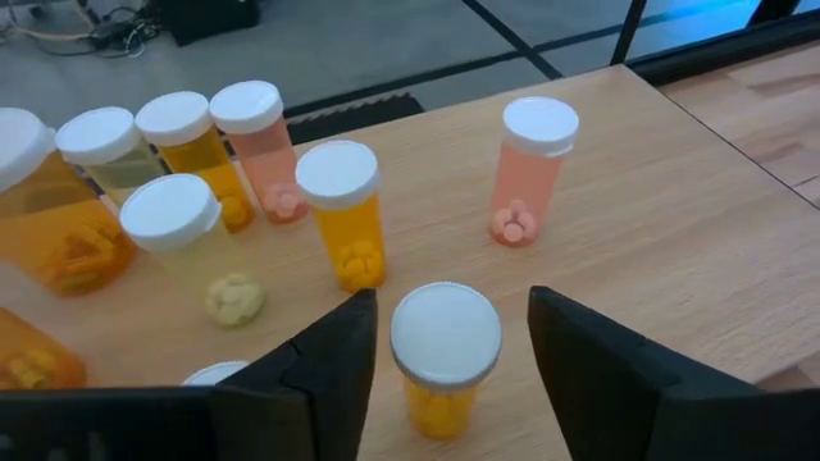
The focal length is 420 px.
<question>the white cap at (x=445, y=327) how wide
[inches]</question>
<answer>~1.0 inches</answer>
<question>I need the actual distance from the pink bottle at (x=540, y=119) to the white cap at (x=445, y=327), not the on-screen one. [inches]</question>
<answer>~3.5 inches</answer>
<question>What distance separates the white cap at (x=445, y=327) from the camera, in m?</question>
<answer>~0.097 metres</answer>
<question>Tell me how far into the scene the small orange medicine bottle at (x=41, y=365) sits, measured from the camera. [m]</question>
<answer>~0.144 metres</answer>
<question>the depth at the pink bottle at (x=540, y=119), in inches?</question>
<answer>~5.9 inches</answer>
